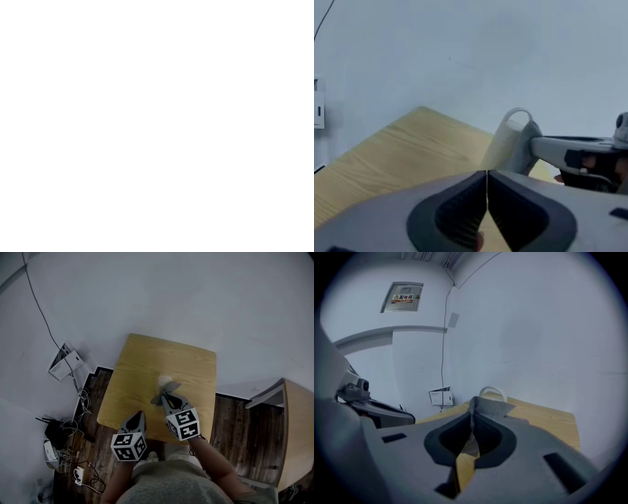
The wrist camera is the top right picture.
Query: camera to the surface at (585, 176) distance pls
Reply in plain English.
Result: Seen from the camera, the surface at (585, 176) lies at a depth of 12.3 cm.
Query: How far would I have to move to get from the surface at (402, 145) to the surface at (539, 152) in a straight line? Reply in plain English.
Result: Straight-line distance, the surface at (402, 145) to the surface at (539, 152): 32.3 cm.
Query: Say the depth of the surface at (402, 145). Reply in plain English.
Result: The surface at (402, 145) has a depth from the camera of 35.2 cm.
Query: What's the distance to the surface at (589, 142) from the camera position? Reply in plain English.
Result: The surface at (589, 142) has a depth from the camera of 11.8 cm.
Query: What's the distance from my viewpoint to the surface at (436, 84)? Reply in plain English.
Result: Relative to the camera, the surface at (436, 84) sits at a depth of 58.4 cm.
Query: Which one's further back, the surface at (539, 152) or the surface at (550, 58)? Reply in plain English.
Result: Of the two, the surface at (539, 152) and the surface at (550, 58), the farther is the surface at (550, 58).
